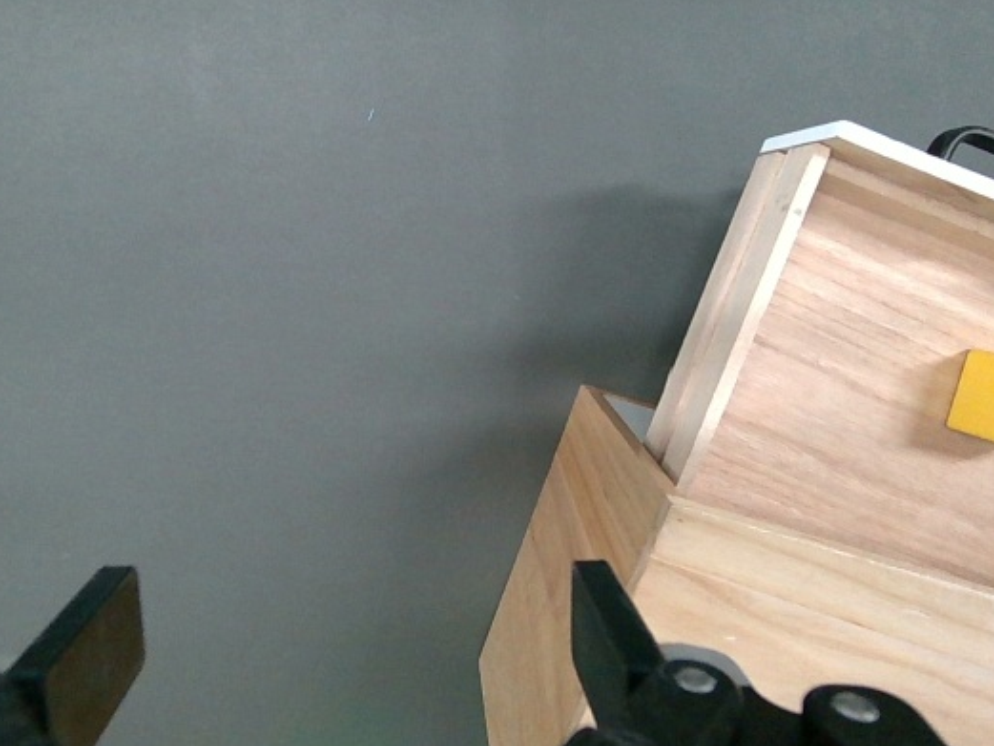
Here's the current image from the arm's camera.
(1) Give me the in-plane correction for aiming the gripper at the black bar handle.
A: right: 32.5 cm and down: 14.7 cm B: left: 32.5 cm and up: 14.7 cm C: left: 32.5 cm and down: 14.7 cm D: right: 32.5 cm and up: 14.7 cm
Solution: D: right: 32.5 cm and up: 14.7 cm
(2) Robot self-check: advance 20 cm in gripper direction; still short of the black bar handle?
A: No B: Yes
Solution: B: Yes
